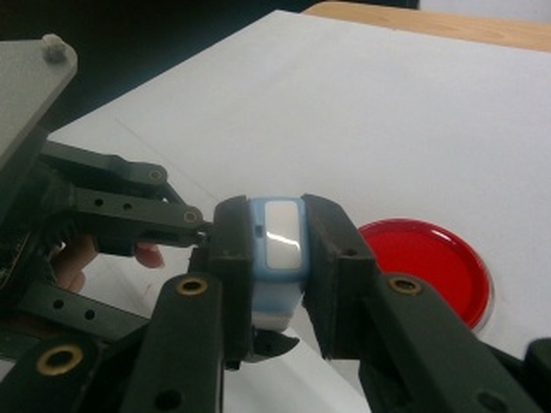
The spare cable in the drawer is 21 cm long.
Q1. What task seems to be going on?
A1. Picking and placing an object

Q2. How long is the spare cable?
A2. 21 cm

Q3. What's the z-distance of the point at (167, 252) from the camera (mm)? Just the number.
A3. 257

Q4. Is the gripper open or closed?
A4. Closed on an object

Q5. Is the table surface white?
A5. Yes, the table surface is white.

